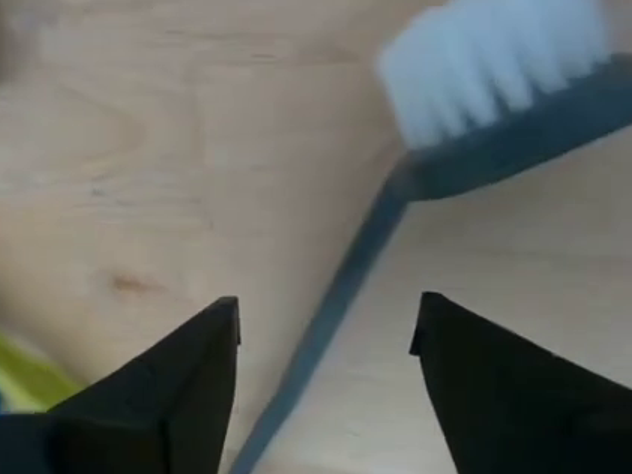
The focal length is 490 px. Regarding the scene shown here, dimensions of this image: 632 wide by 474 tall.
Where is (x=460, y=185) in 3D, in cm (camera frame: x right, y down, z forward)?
(3.3, -1.2, 11.5)

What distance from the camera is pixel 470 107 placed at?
10.5 centimetres

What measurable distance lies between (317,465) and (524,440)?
0.137 metres

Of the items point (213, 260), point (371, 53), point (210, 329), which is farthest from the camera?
point (213, 260)

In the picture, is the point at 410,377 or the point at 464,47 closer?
the point at 464,47

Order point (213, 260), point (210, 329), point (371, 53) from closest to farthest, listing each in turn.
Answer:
point (210, 329) → point (371, 53) → point (213, 260)

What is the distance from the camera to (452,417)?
90mm

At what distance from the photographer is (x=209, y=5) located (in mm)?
108

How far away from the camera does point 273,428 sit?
177 millimetres

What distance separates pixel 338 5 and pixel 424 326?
0.229ft

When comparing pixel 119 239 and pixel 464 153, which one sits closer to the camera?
pixel 464 153

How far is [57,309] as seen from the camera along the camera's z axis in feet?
0.592

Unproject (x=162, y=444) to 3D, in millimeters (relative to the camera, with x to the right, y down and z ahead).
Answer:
(-19, 25, 57)

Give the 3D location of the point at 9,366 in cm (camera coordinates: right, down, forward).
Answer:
(-10.6, 4.5, 15.8)

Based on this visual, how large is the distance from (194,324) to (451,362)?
0.047m

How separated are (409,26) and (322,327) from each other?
3.43 inches

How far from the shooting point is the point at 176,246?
0.486 feet

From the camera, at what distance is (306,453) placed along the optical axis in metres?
0.187

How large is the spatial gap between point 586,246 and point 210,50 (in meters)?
0.100

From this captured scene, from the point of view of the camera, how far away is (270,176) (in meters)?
0.127

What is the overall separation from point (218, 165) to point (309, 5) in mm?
47

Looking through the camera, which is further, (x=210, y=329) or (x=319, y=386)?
(x=319, y=386)

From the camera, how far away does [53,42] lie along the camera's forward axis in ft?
0.399
